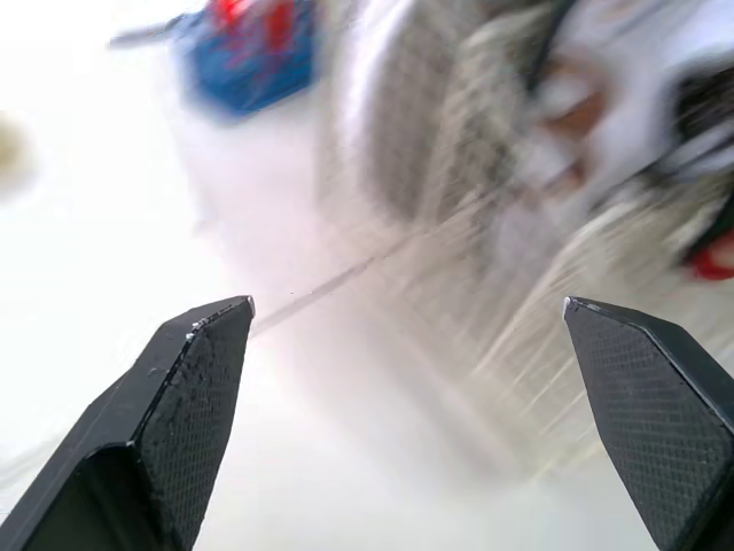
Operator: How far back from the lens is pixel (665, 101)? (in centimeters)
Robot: 15.0
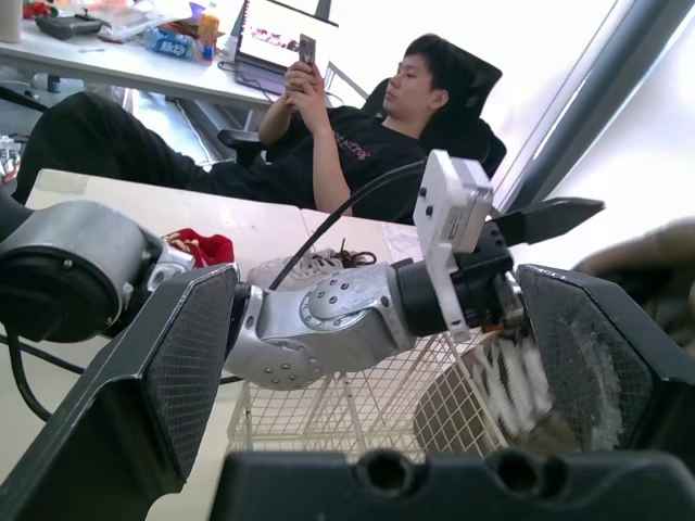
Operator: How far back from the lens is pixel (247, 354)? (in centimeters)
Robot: 26.0
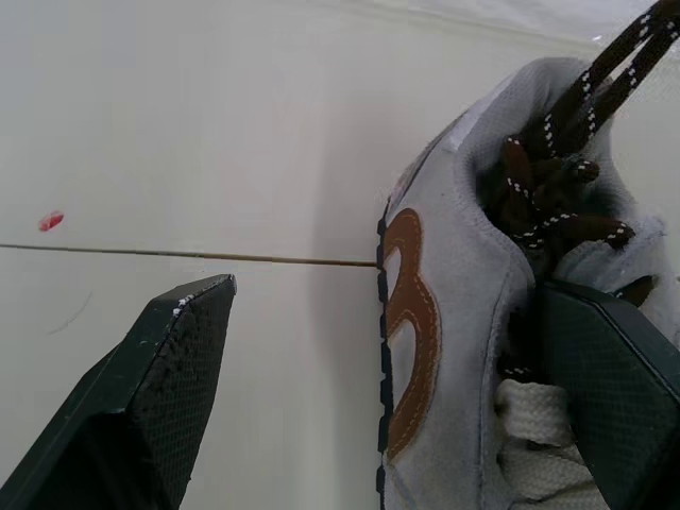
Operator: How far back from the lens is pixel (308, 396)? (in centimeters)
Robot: 12.7
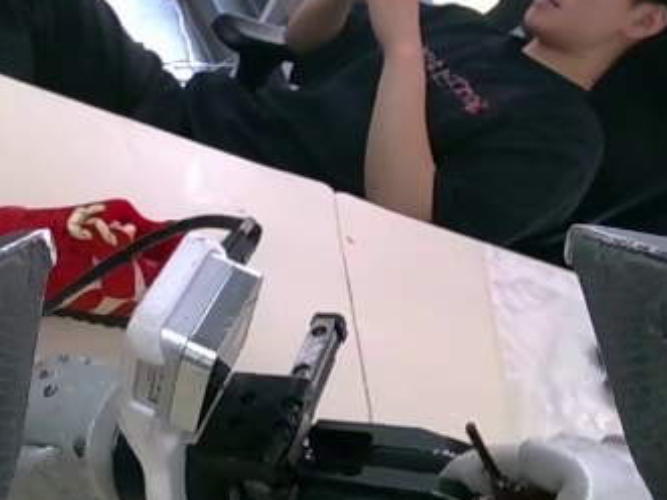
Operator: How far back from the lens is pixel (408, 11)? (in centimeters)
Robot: 95.6
